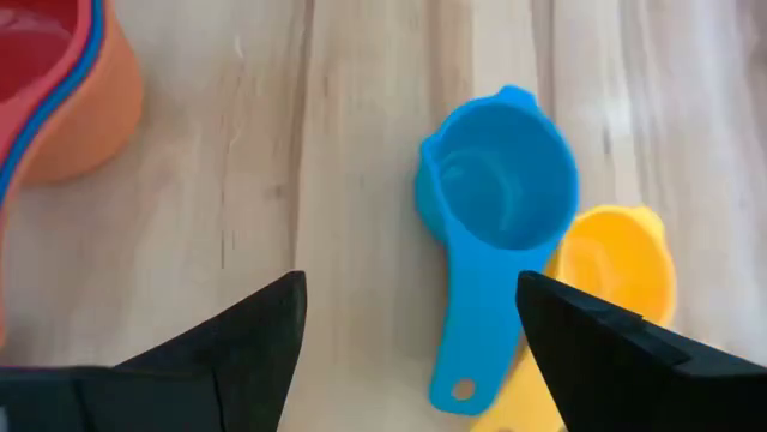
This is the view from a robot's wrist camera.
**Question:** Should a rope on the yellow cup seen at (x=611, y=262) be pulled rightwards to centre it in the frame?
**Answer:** no

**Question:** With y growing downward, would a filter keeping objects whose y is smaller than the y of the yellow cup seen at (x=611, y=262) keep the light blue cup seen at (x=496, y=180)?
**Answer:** yes

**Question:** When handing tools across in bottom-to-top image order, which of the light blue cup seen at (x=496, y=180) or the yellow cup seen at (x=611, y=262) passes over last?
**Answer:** the light blue cup

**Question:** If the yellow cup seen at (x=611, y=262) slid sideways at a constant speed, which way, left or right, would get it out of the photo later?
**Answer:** left

